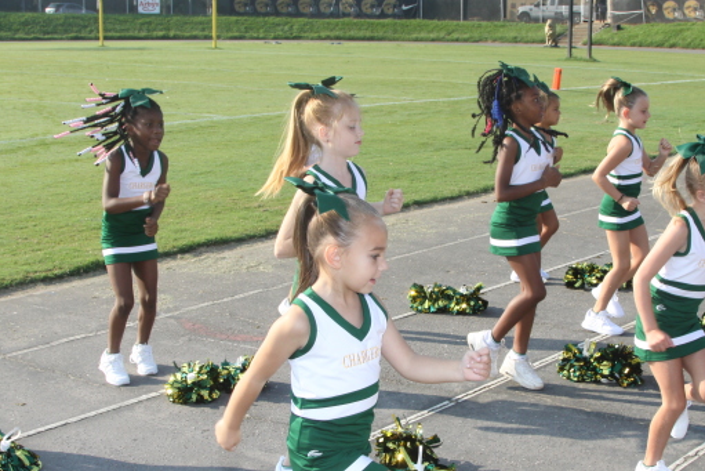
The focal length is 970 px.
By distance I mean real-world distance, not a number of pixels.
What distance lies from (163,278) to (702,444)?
5.16 m

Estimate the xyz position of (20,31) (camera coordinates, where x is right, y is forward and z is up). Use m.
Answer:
(-20.28, 60.70, 12.47)

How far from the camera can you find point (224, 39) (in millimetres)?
59735

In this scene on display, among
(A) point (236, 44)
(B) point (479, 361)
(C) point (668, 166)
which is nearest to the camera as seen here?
(B) point (479, 361)

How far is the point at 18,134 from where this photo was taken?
1850 cm

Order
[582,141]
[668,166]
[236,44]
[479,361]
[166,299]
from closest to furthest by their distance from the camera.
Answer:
[479,361] → [668,166] → [166,299] → [582,141] → [236,44]

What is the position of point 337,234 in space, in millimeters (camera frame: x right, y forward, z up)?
(-52, 3385, 5)

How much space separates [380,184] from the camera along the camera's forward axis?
13124mm

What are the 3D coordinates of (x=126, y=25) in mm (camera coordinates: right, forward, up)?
(-14238, 62335, 13218)

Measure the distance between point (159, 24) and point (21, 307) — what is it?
57.2 m

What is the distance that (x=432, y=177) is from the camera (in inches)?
540

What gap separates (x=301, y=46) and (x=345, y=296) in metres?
48.0

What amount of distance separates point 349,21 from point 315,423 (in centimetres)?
6006

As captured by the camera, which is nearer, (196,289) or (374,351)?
(374,351)

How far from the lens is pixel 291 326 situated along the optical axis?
335 centimetres

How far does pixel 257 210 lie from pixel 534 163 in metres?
6.03

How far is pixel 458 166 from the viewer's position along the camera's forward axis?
14.7 meters

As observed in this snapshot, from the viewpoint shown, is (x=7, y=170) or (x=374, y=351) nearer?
(x=374, y=351)

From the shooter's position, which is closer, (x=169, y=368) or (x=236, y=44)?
(x=169, y=368)

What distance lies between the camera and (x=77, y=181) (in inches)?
544

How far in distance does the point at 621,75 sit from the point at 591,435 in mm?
28558

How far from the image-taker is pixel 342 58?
40313mm

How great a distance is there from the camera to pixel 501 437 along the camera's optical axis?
5403 mm
